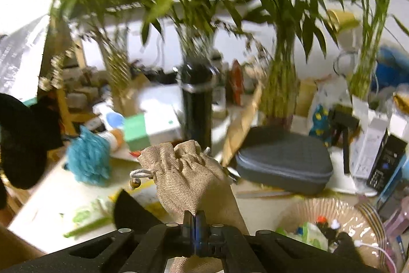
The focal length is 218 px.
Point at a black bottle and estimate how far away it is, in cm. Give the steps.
Position in the image: (198, 107)
Opposite edges: (182, 102), (212, 103)
Span in pixels = √((212 − 182)² + (103 − 102)²) = 30 px
Physical span ≈ 5.8 cm
Depth = focal length × physical span ÷ span in pixels = 218 × 5.8 ÷ 30 = 42.1 cm
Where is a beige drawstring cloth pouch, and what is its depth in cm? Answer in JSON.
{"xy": [188, 173], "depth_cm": 15.3}
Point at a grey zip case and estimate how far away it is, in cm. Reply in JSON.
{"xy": [283, 159], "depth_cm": 40.1}
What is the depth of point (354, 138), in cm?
42.5
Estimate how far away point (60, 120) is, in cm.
76.0
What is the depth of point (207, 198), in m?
0.14
